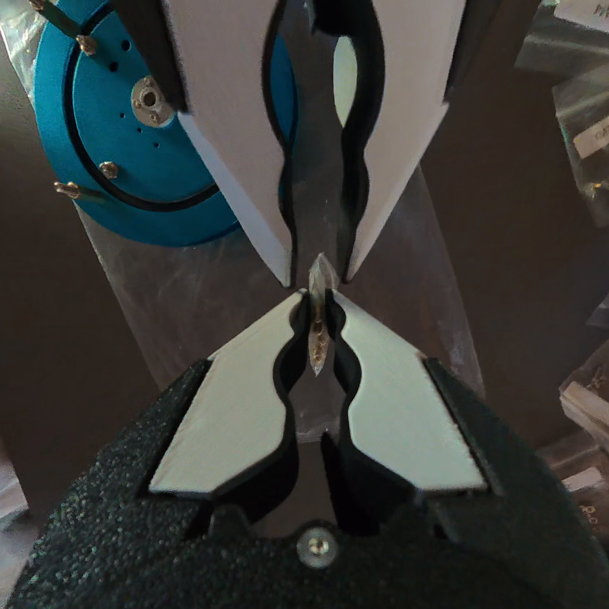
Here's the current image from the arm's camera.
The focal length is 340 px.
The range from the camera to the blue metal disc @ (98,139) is 17 centimetres.
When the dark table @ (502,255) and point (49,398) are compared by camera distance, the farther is point (49,398).
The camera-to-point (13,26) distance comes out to 20 centimetres.
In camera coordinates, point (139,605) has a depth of 4 centimetres.
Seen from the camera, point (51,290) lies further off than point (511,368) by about 4 centimetres.
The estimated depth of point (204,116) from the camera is 9 centimetres.
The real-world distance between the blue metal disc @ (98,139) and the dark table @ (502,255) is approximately 20 centimetres.
